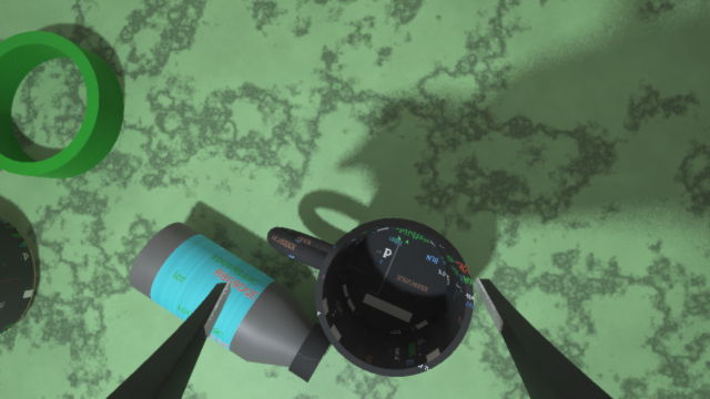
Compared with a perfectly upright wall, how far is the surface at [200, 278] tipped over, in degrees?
67°
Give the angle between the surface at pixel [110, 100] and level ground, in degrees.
90°
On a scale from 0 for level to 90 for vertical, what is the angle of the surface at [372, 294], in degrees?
0°
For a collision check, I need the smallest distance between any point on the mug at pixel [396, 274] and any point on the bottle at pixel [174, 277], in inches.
0.4 inches
